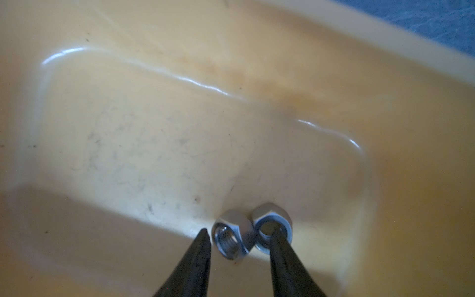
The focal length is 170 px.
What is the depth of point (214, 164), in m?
0.103
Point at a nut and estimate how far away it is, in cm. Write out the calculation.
Location: (271, 218)
Endpoints: (254, 230), (291, 225)
Apparent size = sqrt((291 - 254)^2 + (230 - 225)^2) = 37 px
Physical size: about 2.3 cm
Depth = focal length * physical size / apparent size = 170 * 2.3 / 37 = 10.6 cm
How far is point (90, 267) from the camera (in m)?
0.110
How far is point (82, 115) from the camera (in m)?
0.100
